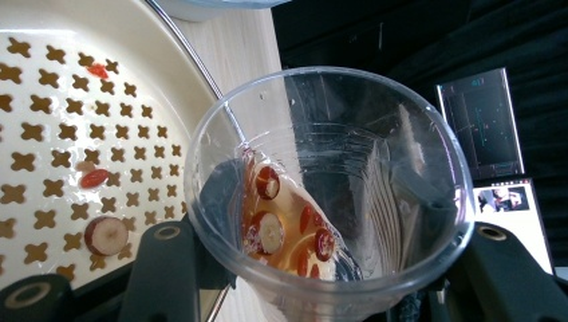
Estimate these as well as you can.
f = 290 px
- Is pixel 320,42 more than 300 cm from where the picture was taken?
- No
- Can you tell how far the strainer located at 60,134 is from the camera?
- Around 4 in
